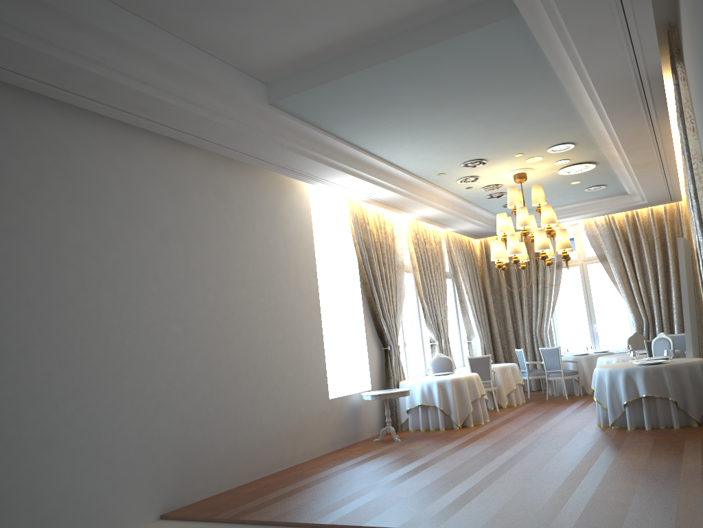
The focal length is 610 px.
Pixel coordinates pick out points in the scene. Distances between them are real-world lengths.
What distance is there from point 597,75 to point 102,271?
553 centimetres

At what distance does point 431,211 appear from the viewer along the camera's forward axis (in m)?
12.3

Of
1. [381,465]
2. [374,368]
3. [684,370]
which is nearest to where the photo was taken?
[381,465]

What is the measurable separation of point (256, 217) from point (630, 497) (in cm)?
560

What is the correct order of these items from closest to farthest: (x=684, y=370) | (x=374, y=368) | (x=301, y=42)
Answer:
(x=301, y=42) < (x=684, y=370) < (x=374, y=368)

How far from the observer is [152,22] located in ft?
18.1

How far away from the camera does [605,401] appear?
8.81m

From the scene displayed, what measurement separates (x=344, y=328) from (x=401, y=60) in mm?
5681

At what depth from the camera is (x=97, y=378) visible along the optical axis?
585 cm

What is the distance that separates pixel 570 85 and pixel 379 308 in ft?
16.7

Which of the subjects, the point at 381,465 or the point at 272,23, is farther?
the point at 381,465

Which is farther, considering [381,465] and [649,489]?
[381,465]

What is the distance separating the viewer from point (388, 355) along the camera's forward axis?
36.1 ft

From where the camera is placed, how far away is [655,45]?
5.90 metres

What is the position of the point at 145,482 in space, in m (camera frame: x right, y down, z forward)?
(-2.08, 2.20, 6.14)

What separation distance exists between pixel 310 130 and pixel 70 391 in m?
4.15

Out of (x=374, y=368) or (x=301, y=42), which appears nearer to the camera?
(x=301, y=42)

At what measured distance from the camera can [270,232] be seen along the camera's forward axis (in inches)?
342

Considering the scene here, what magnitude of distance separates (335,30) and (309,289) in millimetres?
4310

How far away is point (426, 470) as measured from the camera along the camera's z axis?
705cm

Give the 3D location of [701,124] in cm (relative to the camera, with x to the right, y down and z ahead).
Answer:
(314, -125, 546)

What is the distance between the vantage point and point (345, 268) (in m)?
10.9

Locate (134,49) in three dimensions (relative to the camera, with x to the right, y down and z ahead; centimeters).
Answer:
(-192, -189, 537)
